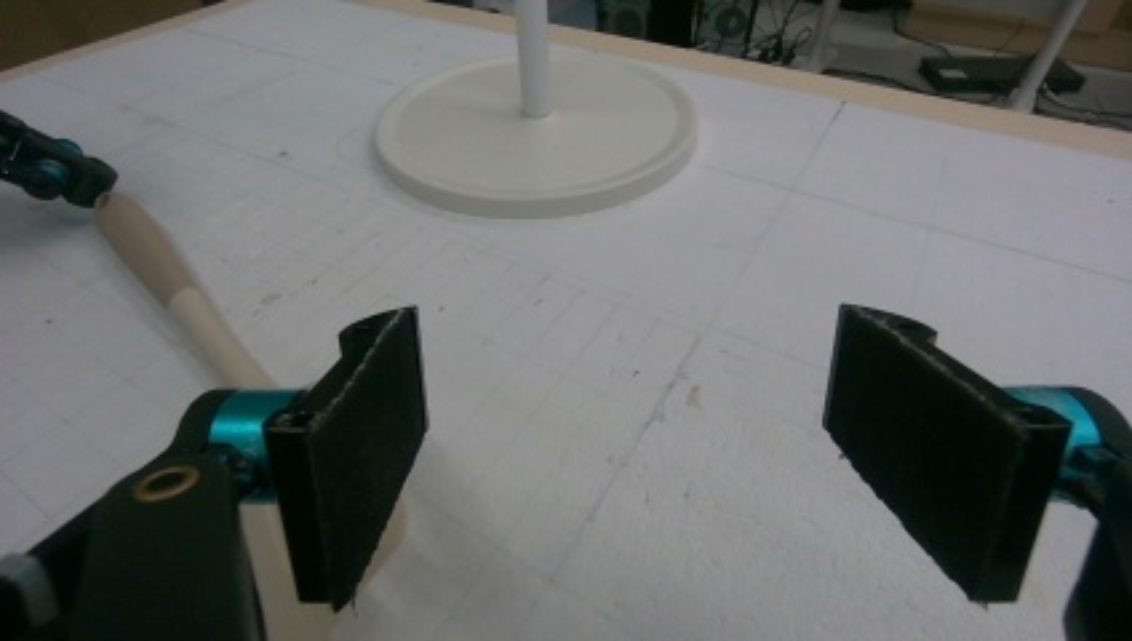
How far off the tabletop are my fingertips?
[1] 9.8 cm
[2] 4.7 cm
1
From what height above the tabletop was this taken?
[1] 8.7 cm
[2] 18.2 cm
2
